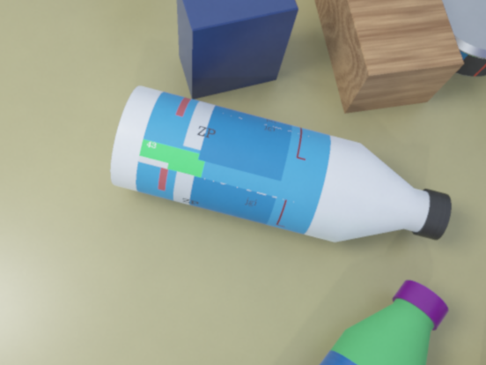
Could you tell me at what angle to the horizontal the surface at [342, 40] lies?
About 90 deg.
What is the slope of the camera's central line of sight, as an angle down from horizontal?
About 72 deg.
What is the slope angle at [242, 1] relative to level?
About 0 deg.
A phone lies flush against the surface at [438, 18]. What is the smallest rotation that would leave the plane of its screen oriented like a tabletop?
About 0 deg.
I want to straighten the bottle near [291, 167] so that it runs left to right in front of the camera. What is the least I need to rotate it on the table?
About 14 deg.
